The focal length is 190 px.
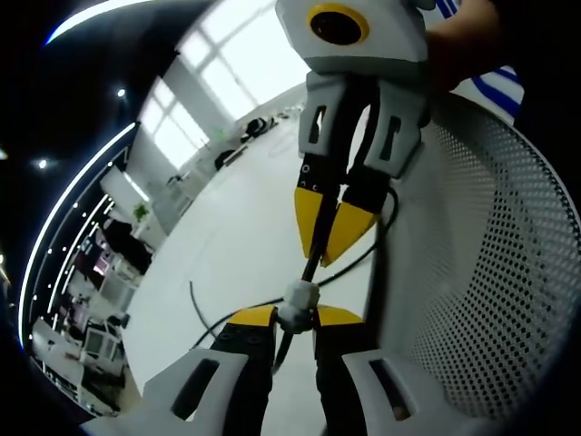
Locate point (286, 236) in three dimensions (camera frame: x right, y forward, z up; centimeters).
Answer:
(-1.4, 44.0, -4.2)

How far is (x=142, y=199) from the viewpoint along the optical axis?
13.642ft

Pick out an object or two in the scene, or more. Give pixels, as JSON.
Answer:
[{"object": "cable gland", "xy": [296, 297]}]

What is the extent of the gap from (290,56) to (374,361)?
2.550 m

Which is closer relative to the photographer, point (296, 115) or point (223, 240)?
point (223, 240)

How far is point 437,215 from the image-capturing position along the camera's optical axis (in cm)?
25.9

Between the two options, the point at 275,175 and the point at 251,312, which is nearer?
the point at 251,312

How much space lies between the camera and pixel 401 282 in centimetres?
23.3

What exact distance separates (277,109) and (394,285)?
2.558 metres

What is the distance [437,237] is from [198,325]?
0.536m

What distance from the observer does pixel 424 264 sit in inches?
8.95

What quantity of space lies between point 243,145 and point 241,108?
1401mm

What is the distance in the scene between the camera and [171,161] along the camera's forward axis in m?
3.600

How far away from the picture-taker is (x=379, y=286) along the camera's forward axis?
0.250 metres

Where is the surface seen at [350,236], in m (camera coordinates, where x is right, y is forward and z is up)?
(0.034, 0.108, -0.011)

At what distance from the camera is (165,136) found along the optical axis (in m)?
3.129

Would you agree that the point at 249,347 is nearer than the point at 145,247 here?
Yes

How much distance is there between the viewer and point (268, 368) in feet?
0.197
